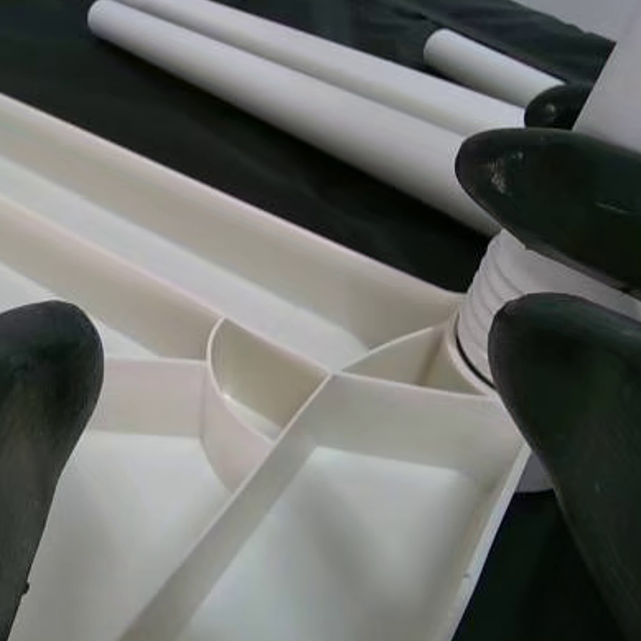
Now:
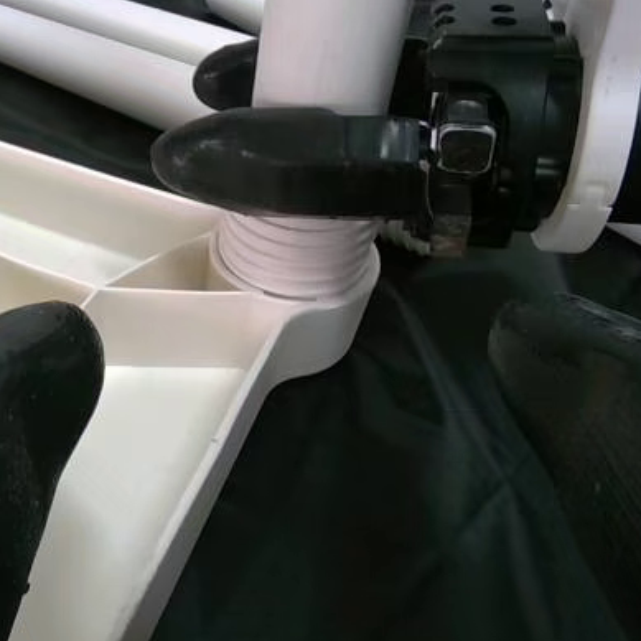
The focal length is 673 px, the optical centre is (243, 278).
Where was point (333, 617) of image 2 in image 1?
out of view
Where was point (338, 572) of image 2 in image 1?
out of view
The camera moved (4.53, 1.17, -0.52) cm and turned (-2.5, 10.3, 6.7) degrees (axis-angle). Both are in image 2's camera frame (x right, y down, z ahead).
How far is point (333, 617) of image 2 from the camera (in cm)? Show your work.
Same point in image 1: out of view, so can't triangulate
Depth by eye ≈ 15.9 cm
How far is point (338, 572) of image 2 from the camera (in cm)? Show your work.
Same point in image 1: out of view, so can't triangulate
Depth by eye ≈ 16.7 cm
